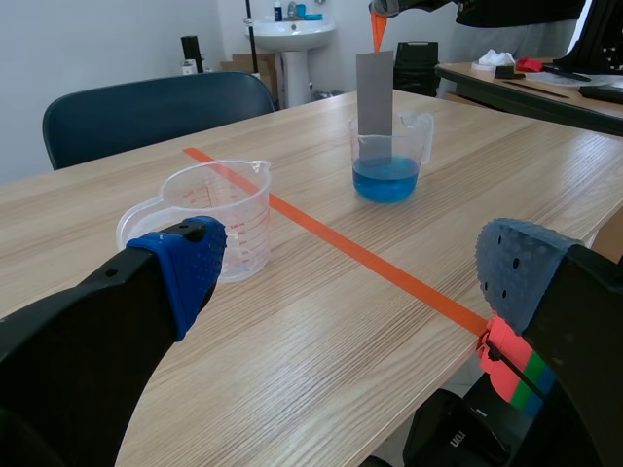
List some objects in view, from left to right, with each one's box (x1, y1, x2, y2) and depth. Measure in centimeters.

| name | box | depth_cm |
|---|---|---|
| dark blue chair | [43, 72, 275, 169] | 66.7 |
| clear plastic measuring cup | [117, 161, 271, 283] | 36.2 |
| orange tape strip | [184, 148, 488, 338] | 29.9 |
| cardboard box | [228, 54, 279, 101] | 206.6 |
| white pedestal sink | [253, 18, 336, 108] | 204.8 |
| clear plastic measuring cup | [350, 111, 434, 202] | 42.8 |
| gray rectangular sheet | [356, 51, 393, 136] | 40.3 |
| white crumpled tissue | [478, 49, 515, 66] | 106.4 |
| red cloth | [516, 57, 543, 72] | 104.6 |

